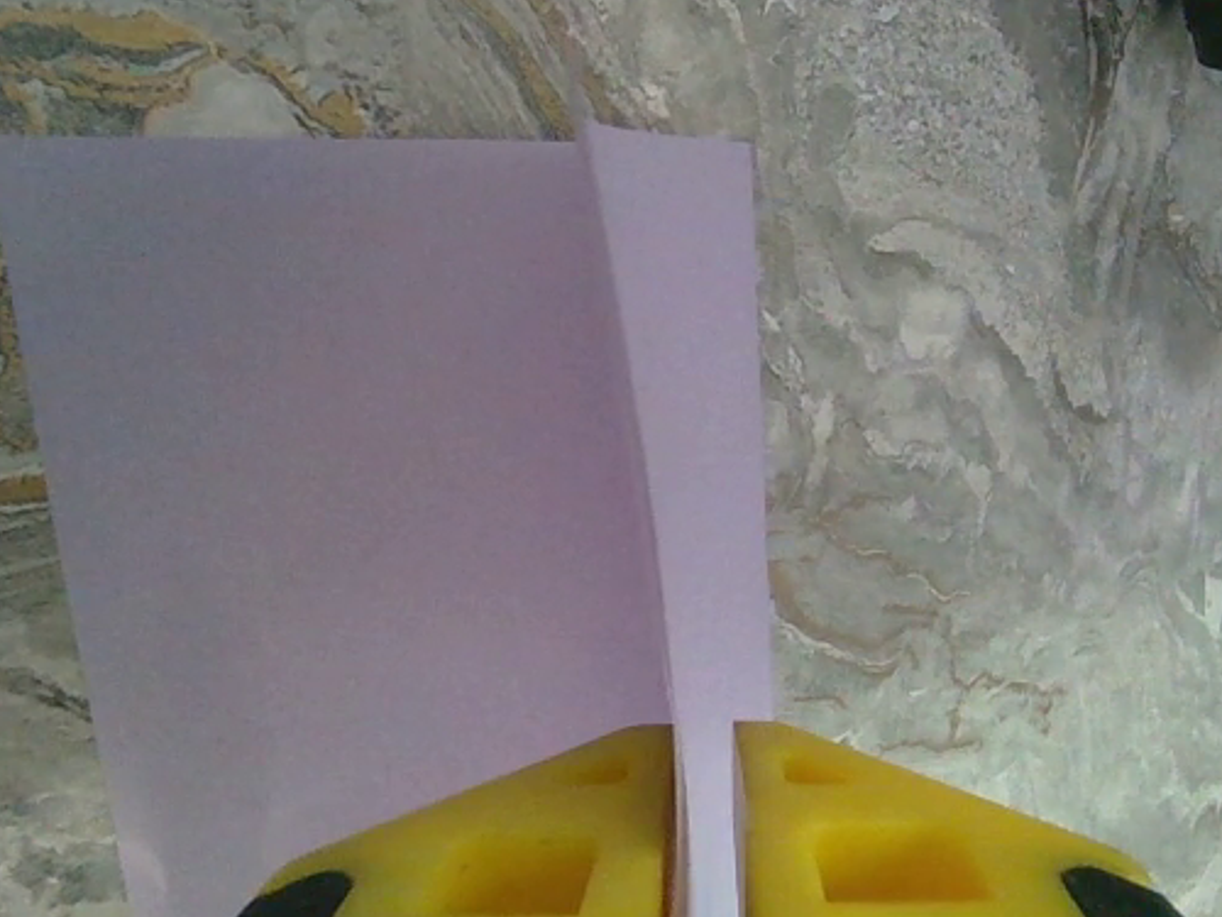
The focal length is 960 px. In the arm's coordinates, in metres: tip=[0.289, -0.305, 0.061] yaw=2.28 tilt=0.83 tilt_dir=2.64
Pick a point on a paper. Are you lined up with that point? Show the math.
Paper: pixel (402, 424)
Going straight down, the gripper lands at: (458, 645)
Offset right in the picture ≈ -0.006 m
Offset up in the picture ≈ 0.029 m
Picture right, in the arm's axes = (cos(yaw), sin(yaw)) = (cos(2.28), sin(2.28)) = (-0.651, 0.759)
Picture up, in the arm's axes = (-sin(yaw), cos(yaw)) = (-0.759, -0.651)
Move = offset right × picture right + offset up × picture up = -0.006 × (-0.651, 0.759) + 0.029 × (-0.759, -0.651) = (-0.018, -0.023) m
New position = tip + move = (0.289, -0.305) + (-0.018, -0.023) = (0.271, -0.328) m
Length of the move = √((-0.018)² + (-0.023)²) = 0.029 m
Lined up (within 0.02 m)? 0.029 ≥ 0.02, so no
